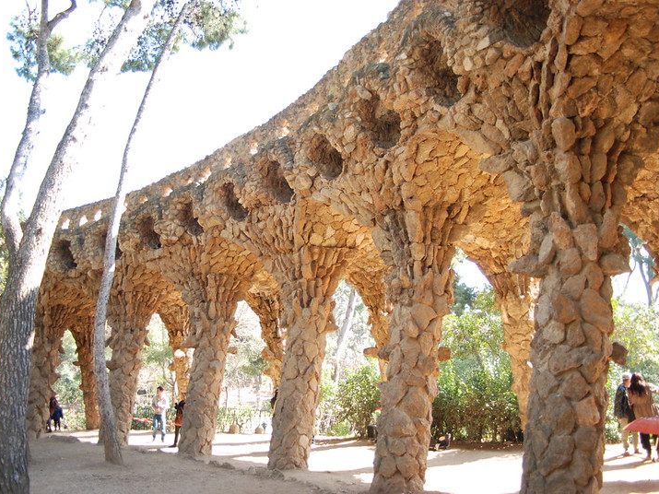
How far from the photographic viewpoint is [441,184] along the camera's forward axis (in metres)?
7.06

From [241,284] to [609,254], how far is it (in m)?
7.91

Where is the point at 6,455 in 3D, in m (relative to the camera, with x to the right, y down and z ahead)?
(-3.14, 2.03, 5.86)

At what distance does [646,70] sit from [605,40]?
48 cm

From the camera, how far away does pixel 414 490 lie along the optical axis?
6.36 metres

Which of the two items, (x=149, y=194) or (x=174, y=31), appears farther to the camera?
(x=149, y=194)

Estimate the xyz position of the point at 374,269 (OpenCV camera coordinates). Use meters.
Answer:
(0.94, 0.47, 12.55)

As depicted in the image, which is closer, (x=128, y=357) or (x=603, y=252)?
(x=603, y=252)

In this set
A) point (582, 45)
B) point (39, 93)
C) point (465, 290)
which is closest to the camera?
point (582, 45)

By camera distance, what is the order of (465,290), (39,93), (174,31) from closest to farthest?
1. (39,93)
2. (174,31)
3. (465,290)

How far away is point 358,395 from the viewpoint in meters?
14.3

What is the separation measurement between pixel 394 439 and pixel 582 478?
2657 millimetres

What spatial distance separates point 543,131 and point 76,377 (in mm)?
26904

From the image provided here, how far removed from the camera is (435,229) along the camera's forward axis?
7145 mm

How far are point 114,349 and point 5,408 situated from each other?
23.5 ft

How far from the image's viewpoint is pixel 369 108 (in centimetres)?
722

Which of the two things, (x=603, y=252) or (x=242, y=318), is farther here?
(x=242, y=318)

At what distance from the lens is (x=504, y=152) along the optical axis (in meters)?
5.26

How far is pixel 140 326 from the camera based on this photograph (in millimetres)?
13070

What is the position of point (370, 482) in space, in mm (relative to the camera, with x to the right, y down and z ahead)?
(535, 3108, 7959)

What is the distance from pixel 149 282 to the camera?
1300cm

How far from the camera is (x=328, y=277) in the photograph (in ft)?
29.8

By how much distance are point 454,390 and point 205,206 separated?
21.2 feet
